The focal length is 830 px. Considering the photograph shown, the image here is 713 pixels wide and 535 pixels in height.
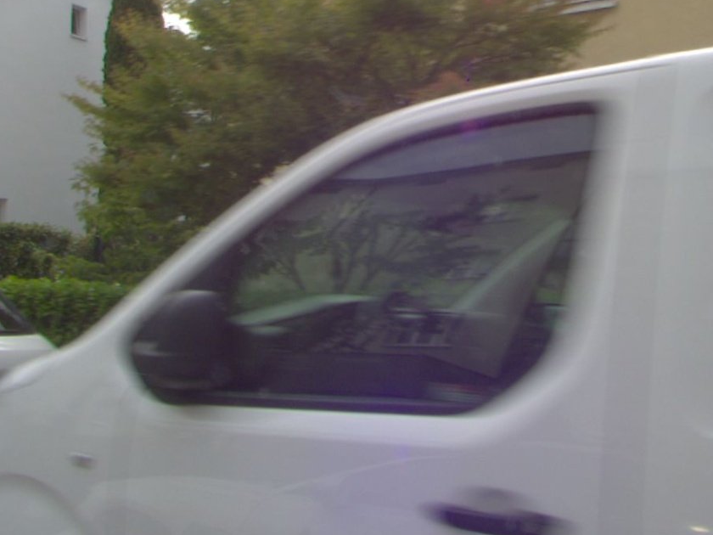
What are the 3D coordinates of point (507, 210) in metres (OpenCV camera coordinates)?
(0.29, -0.10, 1.53)

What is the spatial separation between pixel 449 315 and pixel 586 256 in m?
1.95

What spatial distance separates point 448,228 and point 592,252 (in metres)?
0.33

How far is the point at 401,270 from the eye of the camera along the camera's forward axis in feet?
5.37

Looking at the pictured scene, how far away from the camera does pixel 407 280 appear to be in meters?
1.66

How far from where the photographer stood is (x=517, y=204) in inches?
60.2

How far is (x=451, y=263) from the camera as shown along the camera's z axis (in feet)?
5.25

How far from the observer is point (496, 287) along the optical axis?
127 inches

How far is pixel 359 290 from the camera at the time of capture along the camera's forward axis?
1.77 m

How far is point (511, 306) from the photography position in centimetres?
321

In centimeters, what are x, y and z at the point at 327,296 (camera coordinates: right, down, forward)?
(-6, 6, 192)

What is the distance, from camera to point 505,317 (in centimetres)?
317

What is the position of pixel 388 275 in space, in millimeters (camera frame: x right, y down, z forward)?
(70, 15, 1701)

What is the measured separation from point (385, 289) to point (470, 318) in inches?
61.6

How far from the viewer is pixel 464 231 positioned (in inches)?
60.6
